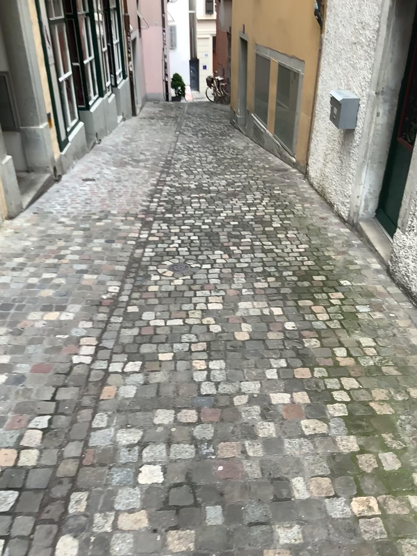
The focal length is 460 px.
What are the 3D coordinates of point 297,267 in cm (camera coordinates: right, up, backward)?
(73, 4, -378)

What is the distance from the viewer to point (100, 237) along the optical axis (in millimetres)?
4344

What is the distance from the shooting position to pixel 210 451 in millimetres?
2020

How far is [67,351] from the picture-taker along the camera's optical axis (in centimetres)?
268

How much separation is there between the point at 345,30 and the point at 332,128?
0.89 meters

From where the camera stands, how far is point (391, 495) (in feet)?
5.86

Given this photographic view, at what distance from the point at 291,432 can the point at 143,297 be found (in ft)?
5.16

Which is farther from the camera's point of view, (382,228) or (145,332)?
(382,228)

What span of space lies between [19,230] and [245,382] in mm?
3023

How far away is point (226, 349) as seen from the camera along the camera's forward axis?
2.72 meters

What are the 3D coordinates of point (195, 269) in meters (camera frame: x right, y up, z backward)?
(-0.10, 0.02, -3.76)

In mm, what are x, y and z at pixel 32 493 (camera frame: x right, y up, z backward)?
(-688, -869, -1826)

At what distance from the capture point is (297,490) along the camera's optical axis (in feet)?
5.94

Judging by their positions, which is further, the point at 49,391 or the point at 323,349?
the point at 323,349

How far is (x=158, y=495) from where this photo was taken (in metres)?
1.81

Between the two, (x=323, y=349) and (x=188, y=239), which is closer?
(x=323, y=349)

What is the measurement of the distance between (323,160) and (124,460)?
3923 mm

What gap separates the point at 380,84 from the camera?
3893mm

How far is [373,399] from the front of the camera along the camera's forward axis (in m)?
2.29

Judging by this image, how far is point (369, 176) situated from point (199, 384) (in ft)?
9.25

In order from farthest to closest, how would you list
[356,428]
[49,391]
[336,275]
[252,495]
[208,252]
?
[208,252]
[336,275]
[49,391]
[356,428]
[252,495]

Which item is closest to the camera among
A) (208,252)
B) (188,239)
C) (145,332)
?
(145,332)

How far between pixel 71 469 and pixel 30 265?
7.20 feet
